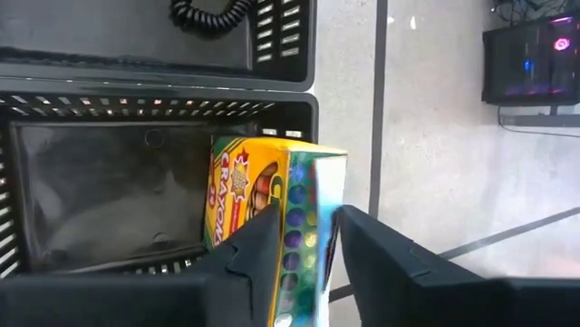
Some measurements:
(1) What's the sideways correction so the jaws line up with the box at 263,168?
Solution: left: 2 cm
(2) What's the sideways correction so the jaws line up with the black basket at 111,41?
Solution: left: 10 cm
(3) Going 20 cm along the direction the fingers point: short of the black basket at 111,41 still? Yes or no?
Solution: no
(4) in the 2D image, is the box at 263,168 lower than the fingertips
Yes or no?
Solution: no
